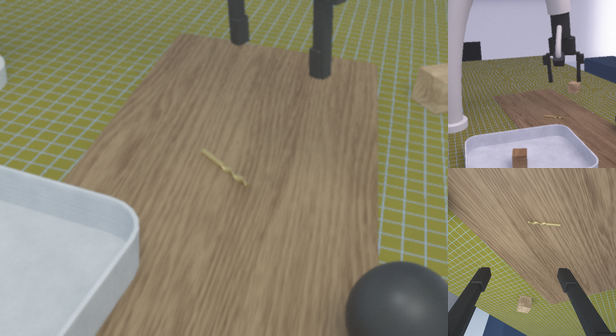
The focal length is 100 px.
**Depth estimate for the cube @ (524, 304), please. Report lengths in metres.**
~0.327 m

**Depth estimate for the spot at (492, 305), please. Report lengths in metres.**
~0.405 m

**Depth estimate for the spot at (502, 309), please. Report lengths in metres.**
~0.421 m

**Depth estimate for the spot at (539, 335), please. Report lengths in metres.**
~0.632 m

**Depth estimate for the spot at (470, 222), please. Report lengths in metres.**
~0.190 m

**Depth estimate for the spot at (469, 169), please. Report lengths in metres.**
~0.142 m

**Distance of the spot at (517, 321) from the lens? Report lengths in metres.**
~0.501 m

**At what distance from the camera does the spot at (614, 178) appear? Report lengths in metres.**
~0.153 m

